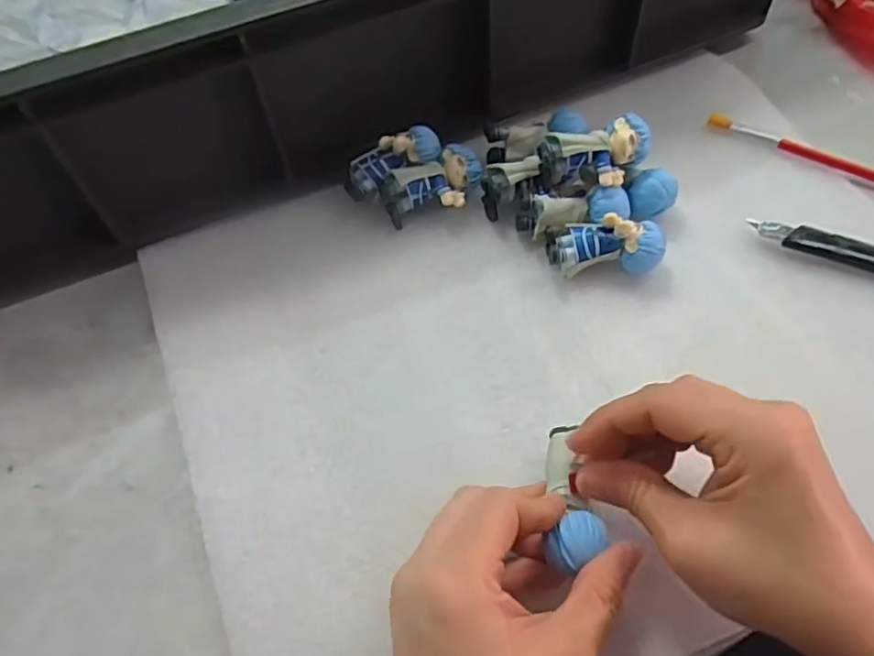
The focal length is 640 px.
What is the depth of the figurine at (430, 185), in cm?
37.8
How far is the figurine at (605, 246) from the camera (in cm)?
34.4
